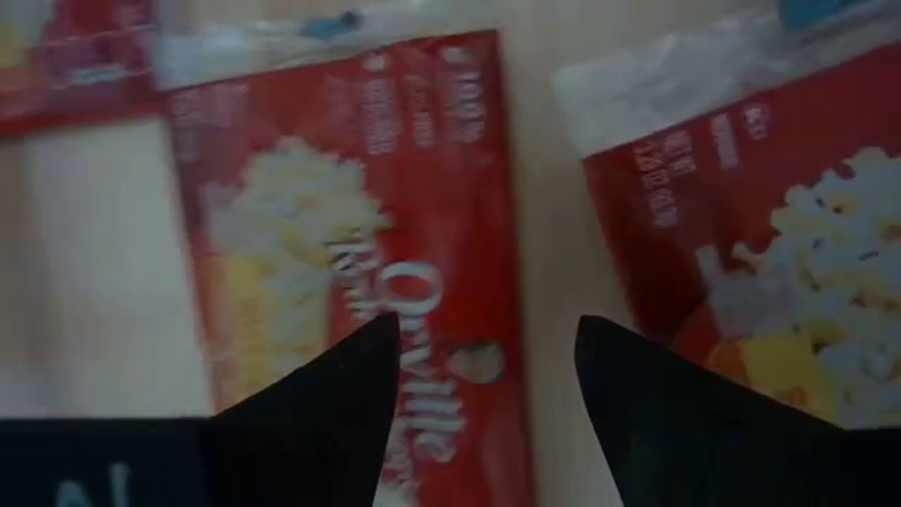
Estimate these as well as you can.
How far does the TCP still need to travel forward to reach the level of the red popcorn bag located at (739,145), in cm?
0.8 cm.
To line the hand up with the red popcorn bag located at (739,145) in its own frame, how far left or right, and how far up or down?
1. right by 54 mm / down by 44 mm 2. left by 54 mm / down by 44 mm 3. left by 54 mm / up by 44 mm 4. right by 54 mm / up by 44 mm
4.
